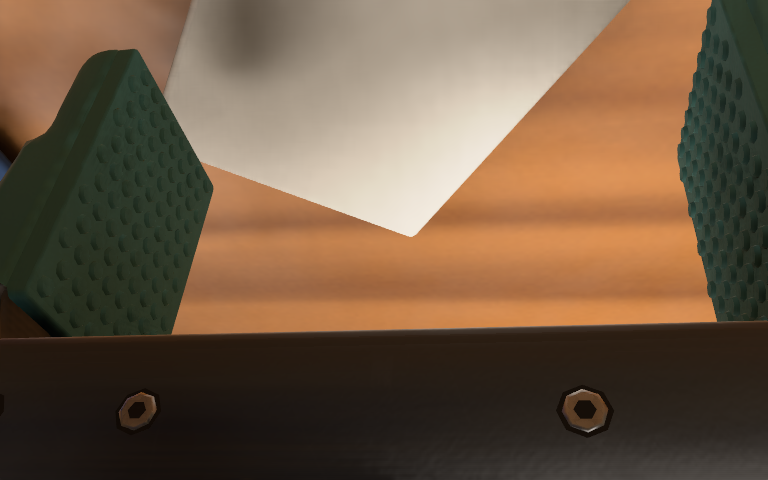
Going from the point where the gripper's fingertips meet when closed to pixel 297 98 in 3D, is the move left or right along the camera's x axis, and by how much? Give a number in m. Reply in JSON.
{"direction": "left", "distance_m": 0.026}

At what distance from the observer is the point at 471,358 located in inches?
2.62

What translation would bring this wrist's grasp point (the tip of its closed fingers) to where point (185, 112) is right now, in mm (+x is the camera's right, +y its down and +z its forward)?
(-53, -5, 33)

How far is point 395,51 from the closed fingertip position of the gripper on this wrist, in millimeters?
21

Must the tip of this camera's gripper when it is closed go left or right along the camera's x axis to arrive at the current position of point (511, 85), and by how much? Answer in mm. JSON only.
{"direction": "right", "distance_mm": 21}

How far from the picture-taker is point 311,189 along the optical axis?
0.181m

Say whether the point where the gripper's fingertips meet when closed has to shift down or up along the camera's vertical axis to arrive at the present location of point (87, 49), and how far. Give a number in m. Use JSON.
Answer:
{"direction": "up", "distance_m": 0.026}

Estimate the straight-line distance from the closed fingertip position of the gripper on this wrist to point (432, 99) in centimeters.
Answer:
2.6

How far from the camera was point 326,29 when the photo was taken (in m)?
0.141

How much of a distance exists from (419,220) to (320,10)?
0.068m

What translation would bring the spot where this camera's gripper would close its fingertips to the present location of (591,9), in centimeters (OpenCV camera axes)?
(3.3, -1.9, 0.4)

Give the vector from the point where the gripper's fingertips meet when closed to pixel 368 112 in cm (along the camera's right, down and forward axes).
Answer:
(-1.0, -0.4, 2.9)

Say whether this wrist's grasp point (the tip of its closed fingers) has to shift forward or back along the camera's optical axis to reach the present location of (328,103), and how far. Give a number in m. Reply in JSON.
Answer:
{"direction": "forward", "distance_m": 0.028}

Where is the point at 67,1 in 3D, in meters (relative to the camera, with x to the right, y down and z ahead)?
(-0.079, -0.060, 0.173)

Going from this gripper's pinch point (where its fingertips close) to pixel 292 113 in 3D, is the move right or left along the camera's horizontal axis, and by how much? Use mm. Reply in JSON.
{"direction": "left", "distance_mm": 28}

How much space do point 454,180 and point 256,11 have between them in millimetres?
64

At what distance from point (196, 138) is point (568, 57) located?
8.8 centimetres

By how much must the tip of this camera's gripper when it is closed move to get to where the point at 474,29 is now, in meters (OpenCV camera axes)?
(0.011, -0.017, 0.009)

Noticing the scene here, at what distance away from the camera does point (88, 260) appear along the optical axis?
0.106 metres

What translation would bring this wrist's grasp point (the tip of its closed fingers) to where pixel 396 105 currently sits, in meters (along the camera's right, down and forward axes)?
(-0.004, -0.005, 0.027)
